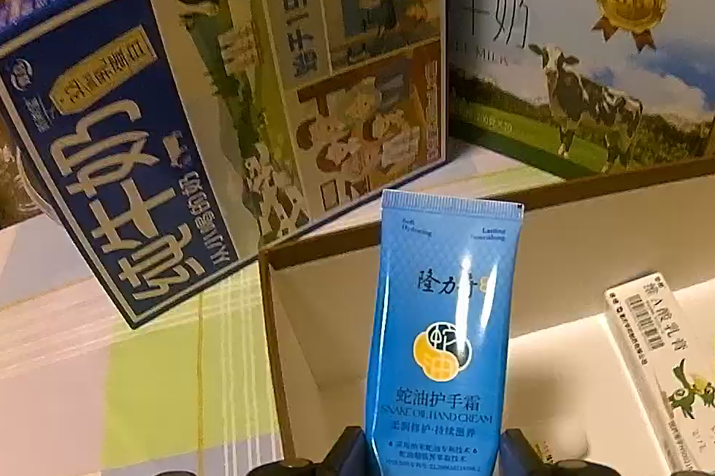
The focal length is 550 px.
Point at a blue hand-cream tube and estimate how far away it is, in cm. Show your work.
Pixel: (447, 251)
Opposite edges: (368, 380), (502, 393)
Size in pixels = sqrt((502 - 368)^2 + (393 - 380)^2) = 135 px
Physical size ≈ 3.9 cm
Distance = focal length * physical size / size in pixels = 550 * 3.9 / 135 = 15.9 cm
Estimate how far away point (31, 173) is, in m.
0.225
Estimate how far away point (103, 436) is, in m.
0.288
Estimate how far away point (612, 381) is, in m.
0.307
